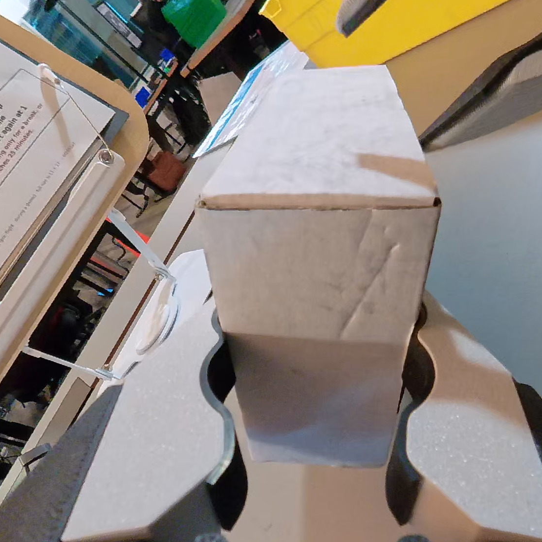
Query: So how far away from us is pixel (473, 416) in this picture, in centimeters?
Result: 7.4
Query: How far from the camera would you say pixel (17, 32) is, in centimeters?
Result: 40.0
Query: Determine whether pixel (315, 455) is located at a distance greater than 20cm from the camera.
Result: no
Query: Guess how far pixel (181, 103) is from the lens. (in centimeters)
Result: 493.4
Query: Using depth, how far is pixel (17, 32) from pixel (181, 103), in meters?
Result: 4.850
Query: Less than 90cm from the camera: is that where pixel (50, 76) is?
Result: yes
